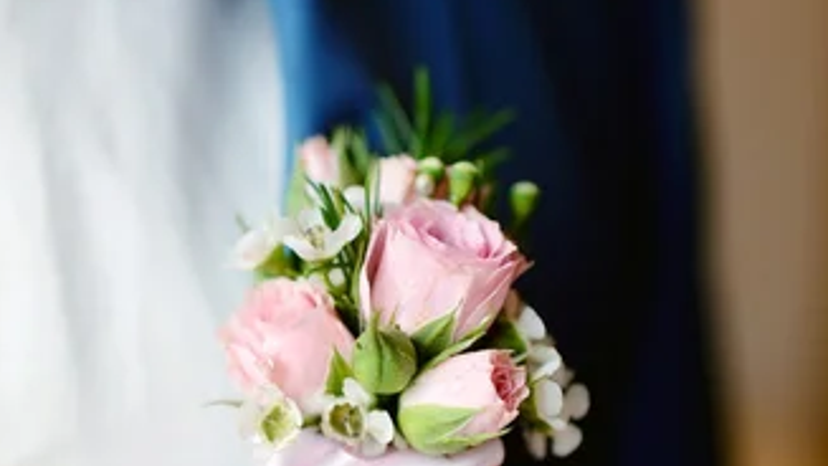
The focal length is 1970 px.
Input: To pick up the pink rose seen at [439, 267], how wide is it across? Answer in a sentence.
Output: In reality, the pink rose seen at [439, 267] is 1.0 inches wide.
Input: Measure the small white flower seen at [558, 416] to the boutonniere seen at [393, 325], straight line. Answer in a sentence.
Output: The distance from the small white flower seen at [558, 416] to the boutonniere seen at [393, 325] is 1.3 inches.
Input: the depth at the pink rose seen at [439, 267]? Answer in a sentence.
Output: The pink rose seen at [439, 267] sits 12.2 inches from the camera.
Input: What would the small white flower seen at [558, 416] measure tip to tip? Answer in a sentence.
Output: A ruler laid along the small white flower seen at [558, 416] would read about 0.6 inches.
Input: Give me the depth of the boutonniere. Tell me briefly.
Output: The boutonniere lies at roughly 12.4 inches from the camera.
